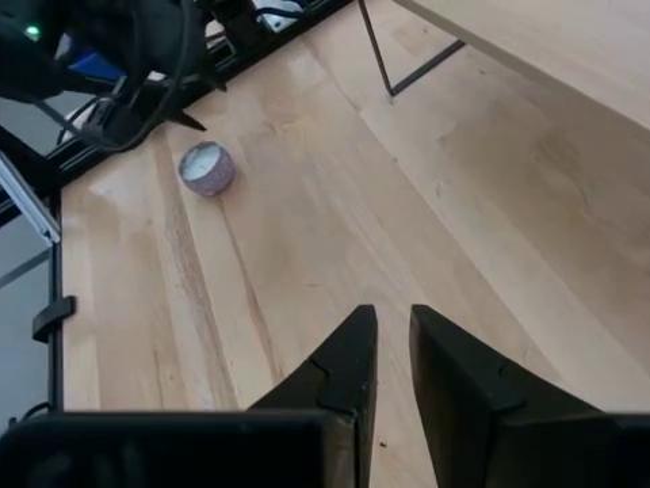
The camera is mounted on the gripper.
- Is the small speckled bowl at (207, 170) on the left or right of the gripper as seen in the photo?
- Left
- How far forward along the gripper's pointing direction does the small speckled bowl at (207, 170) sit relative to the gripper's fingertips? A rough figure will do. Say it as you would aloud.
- Forty centimetres
